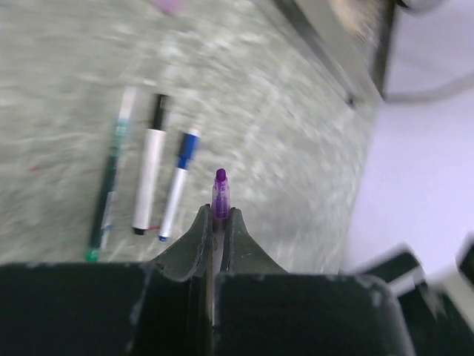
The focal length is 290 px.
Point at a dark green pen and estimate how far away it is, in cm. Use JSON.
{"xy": [101, 228], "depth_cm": 23.1}
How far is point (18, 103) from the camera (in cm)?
17.8
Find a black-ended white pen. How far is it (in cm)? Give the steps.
Position in the image: (155, 136)
Endpoints: (140, 234), (161, 94)
Apparent span = √((161 - 140)² + (234 - 94)²) = 142 px
Real span ≈ 12.3 cm
Distance from the camera = focal length · real span / apparent span = 290 · 12.3 / 142 = 25.1 cm
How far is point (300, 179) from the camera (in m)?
0.465
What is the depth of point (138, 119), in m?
0.240
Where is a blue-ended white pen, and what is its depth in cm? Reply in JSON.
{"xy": [189, 141], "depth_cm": 26.9}
